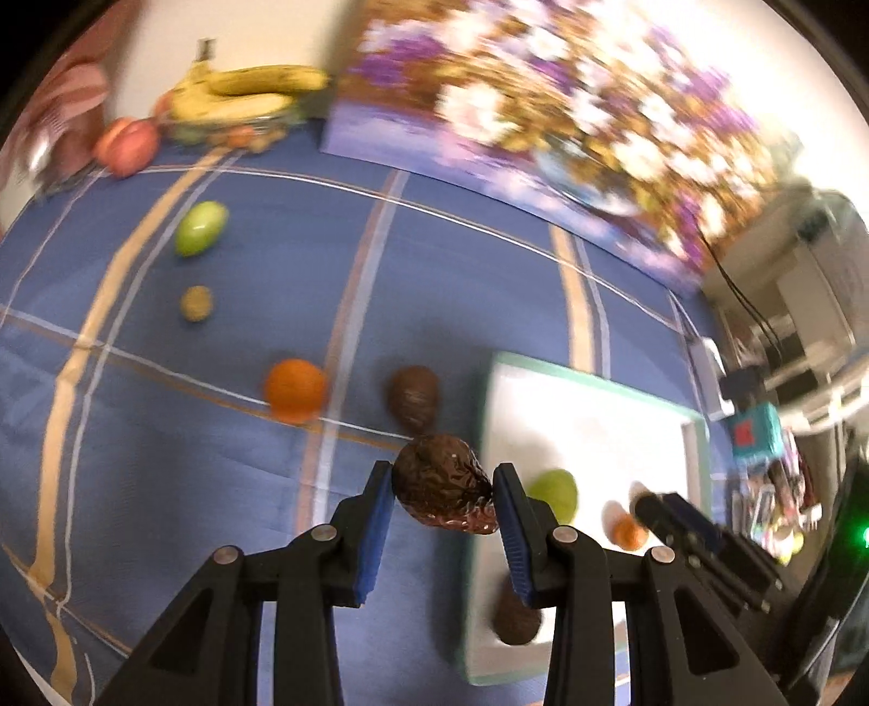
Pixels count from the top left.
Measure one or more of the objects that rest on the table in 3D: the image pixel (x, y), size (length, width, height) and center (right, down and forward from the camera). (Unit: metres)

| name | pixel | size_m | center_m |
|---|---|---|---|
| small yellow-brown fruit | [196, 302] | [0.024, 0.023, 0.017] | [-0.168, -0.037, 0.192] |

